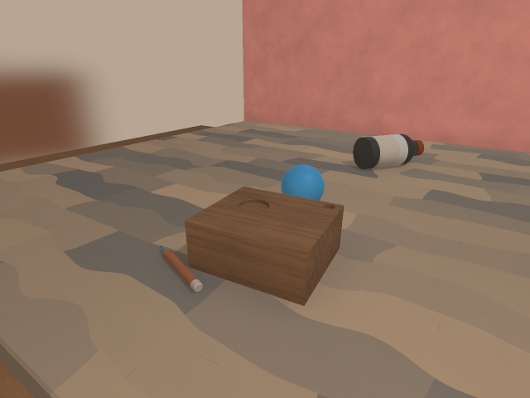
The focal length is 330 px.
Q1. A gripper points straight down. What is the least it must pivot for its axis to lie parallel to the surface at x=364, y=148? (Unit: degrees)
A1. 0

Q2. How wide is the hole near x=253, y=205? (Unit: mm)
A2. 31

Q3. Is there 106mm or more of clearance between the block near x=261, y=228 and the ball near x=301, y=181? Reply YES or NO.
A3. NO

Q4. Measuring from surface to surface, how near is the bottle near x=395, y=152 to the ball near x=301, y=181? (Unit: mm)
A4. 175

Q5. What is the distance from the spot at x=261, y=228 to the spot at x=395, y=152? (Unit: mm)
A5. 404

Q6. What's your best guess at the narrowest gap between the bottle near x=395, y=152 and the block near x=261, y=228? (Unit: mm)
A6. 280

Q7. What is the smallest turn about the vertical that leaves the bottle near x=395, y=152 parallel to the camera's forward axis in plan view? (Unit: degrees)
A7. 68

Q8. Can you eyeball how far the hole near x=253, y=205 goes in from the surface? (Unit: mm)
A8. 3

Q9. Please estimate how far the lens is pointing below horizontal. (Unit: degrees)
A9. 22

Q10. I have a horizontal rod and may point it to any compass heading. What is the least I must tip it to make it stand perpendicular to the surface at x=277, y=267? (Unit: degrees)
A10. 0

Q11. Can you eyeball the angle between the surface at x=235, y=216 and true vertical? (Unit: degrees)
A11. 90

